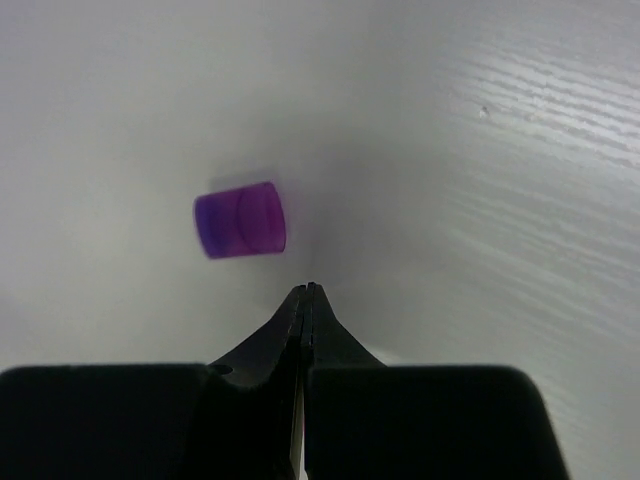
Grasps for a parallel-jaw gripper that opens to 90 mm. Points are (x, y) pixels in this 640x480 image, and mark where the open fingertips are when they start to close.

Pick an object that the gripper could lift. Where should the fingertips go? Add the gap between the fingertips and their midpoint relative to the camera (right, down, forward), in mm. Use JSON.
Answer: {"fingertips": [[231, 157], [257, 280]], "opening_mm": 49, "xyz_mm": [-30, -9, 154]}

